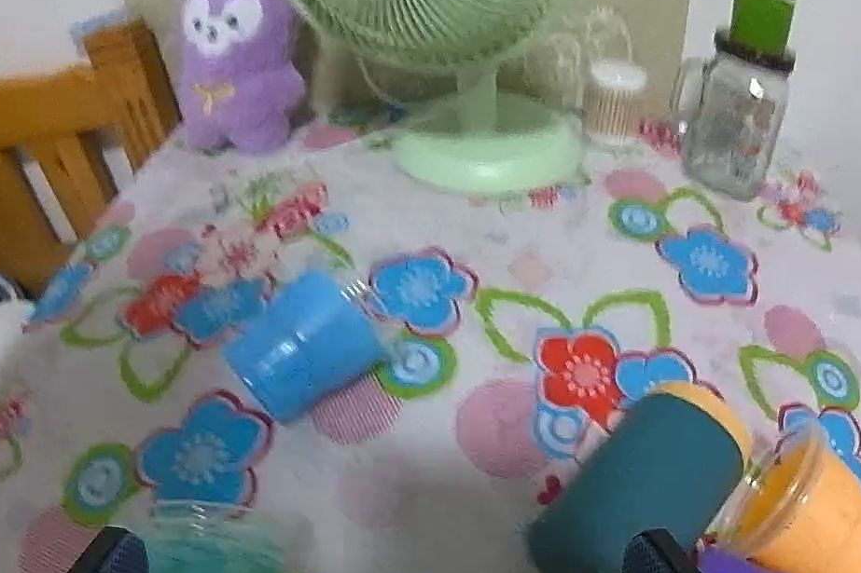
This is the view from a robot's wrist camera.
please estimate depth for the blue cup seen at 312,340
29.3cm
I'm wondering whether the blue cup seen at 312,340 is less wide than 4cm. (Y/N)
N
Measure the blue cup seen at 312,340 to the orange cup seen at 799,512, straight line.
24.6cm
